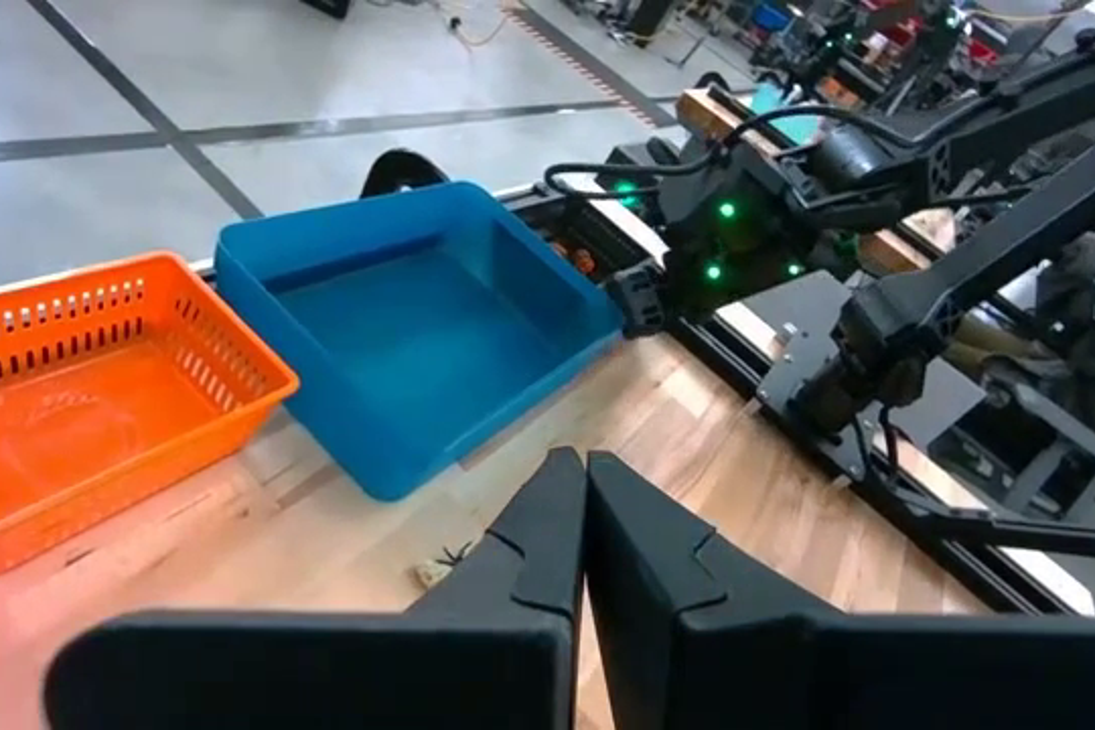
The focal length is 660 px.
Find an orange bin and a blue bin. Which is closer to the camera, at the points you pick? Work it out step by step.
Orange bin: at (71, 386), depth ≈ 33.6 cm
Blue bin: at (432, 321), depth ≈ 51.3 cm
Compare the depths: 33.6 < 51.3
Closer to the camera: orange bin
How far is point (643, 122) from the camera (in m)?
4.16
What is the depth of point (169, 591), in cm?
29.4
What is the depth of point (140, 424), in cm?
34.1
